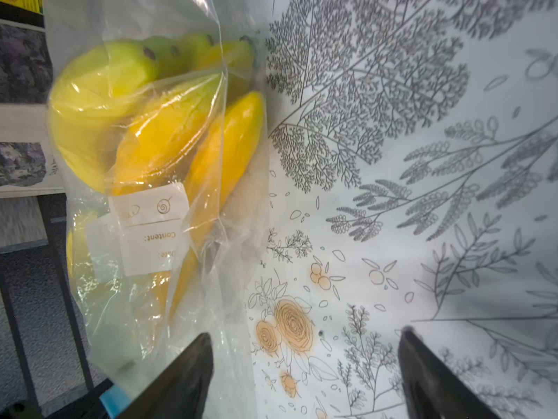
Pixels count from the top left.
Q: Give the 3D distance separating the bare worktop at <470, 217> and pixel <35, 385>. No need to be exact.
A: 36 in
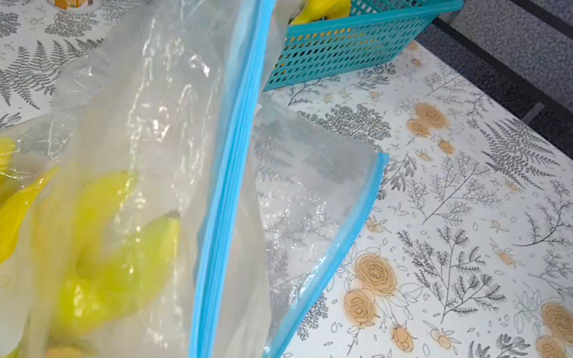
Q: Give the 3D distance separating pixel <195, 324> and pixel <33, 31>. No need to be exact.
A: 20 in
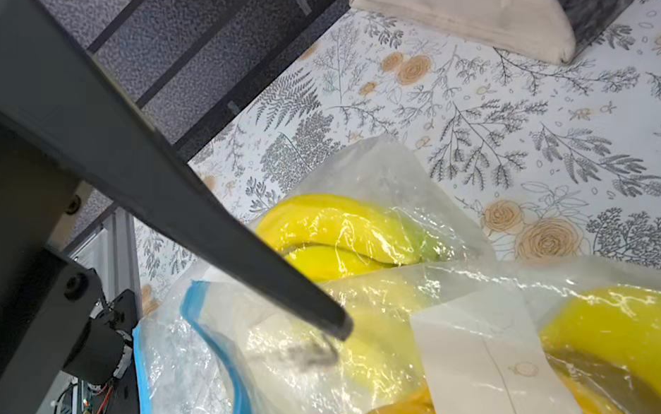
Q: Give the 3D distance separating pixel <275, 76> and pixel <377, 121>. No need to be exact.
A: 11 in
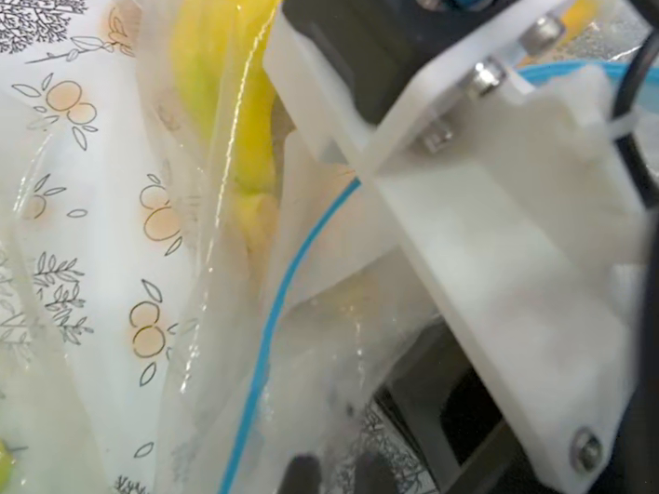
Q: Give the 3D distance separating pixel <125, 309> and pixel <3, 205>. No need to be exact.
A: 2 in
